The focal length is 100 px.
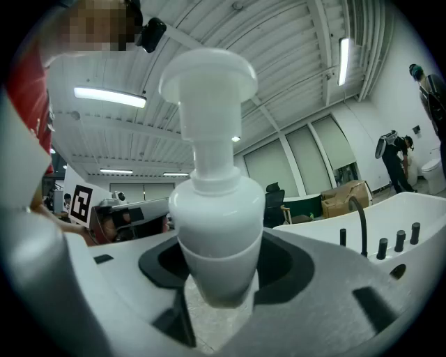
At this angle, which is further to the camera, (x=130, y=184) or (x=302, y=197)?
(x=130, y=184)

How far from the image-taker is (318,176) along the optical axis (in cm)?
246.9

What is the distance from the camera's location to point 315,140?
7.935 ft

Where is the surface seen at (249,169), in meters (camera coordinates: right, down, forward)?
(1.060, -0.304, 4.164)

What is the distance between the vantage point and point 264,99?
2.027 m

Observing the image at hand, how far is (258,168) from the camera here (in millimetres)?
3922

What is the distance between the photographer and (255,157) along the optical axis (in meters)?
4.007

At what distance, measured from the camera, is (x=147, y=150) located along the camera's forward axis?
301.9cm

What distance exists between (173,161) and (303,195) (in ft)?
16.448

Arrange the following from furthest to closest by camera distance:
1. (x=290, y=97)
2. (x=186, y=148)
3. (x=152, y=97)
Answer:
(x=186, y=148) → (x=290, y=97) → (x=152, y=97)

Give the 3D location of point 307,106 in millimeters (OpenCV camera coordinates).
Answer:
(2457, -2035, 2248)

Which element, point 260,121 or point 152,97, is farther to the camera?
point 260,121

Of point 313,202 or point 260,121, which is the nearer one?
point 313,202

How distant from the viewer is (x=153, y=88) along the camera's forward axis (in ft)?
4.120

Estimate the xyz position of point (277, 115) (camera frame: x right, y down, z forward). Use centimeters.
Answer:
(157.1, -177.8, 260.8)

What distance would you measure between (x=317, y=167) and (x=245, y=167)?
8.401 feet

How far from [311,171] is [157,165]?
18.127 ft

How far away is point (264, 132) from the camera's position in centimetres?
337.8

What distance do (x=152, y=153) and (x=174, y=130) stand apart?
1398 mm

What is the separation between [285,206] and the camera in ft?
7.953

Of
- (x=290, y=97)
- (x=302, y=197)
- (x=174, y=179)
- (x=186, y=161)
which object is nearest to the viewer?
(x=290, y=97)

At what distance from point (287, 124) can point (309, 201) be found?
2353 millimetres

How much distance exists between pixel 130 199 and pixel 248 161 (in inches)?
252.10
